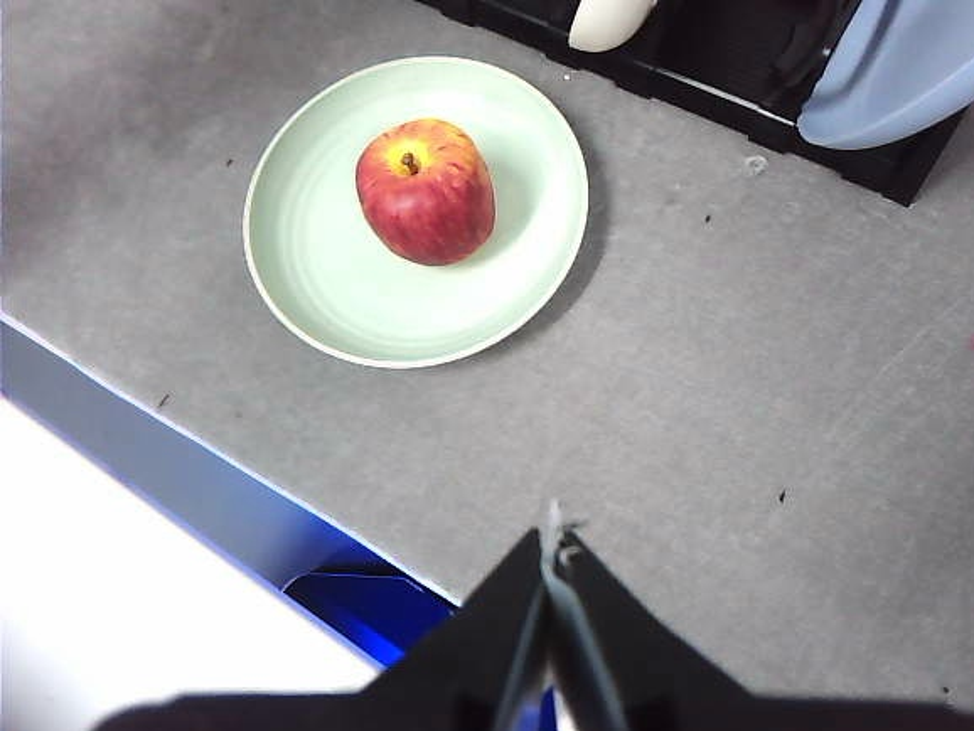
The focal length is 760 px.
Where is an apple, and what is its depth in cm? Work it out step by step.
Position in the image: (425, 191)
Edge pixels: (394, 126), (461, 260)
Span in pixels = √((461 - 394)² + (260 - 126)²) = 150 px
True span ≈ 7.6 cm
Distance = focal length × true span / span in pixels = 760 × 7.6 / 150 = 38.5 cm
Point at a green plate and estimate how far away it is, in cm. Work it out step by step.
Position in the image: (337, 287)
Edge pixels: (245, 212), (587, 212)
Span in pixels = 587 - 245 = 342 px
True span ≈ 19.7 cm
Distance = focal length × true span / span in pixels = 760 × 19.7 / 342 = 43.8 cm
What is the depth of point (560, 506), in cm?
39.9
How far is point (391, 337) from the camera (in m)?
0.428
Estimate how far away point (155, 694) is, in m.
0.392
